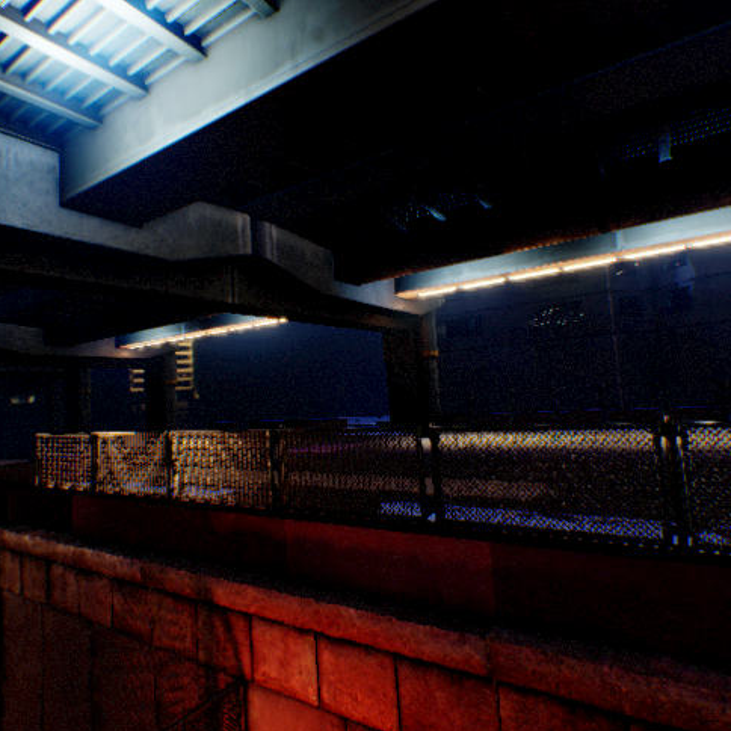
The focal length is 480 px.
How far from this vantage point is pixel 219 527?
7.81 metres

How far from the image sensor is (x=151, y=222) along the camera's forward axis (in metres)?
13.5

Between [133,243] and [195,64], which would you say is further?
[133,243]

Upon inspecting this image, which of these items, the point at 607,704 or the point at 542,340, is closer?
the point at 607,704

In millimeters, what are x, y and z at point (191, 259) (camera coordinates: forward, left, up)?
(14516, 5298, 3274)

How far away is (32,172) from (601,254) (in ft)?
65.2

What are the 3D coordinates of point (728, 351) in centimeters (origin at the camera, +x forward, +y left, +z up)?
(3057, -2269, 98)

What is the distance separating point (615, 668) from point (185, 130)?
399 inches

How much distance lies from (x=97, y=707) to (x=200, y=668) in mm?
3411

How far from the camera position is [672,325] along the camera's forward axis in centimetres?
3353

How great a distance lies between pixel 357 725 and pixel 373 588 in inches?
65.1

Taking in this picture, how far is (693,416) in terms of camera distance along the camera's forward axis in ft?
74.5

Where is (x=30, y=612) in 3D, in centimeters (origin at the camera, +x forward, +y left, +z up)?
(1085, 746, -549)

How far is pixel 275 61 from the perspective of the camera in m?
7.69

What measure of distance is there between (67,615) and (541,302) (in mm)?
34352

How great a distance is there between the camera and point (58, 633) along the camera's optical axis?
10.1m

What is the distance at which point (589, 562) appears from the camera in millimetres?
4918

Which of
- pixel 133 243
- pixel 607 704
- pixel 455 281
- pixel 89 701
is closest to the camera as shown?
pixel 607 704

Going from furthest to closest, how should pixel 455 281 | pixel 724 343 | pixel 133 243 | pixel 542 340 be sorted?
pixel 542 340 > pixel 724 343 > pixel 455 281 > pixel 133 243

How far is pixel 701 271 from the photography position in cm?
3130

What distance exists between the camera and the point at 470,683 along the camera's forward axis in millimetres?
5362

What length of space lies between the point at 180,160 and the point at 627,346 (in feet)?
110
